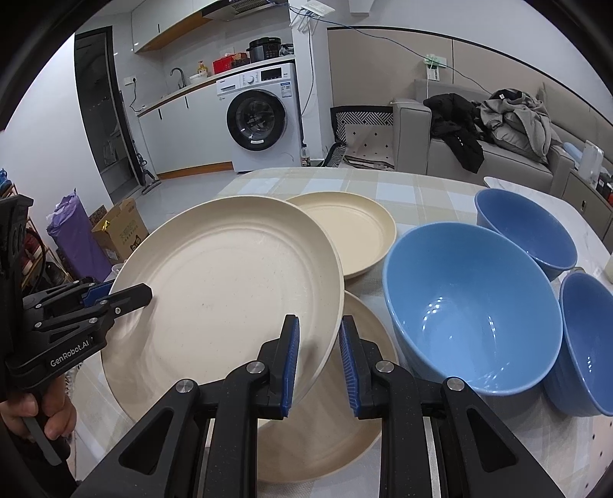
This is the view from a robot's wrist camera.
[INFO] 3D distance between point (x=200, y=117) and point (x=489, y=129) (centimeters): 244.2
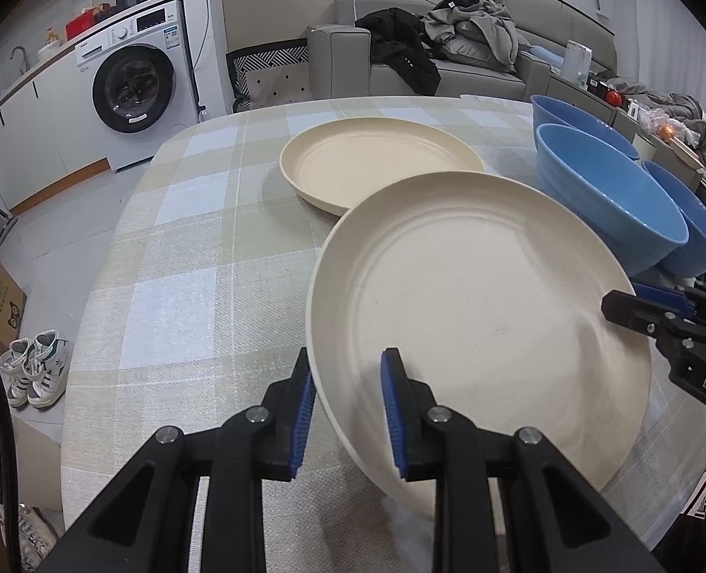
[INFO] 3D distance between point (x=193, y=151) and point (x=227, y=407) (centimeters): 42.1
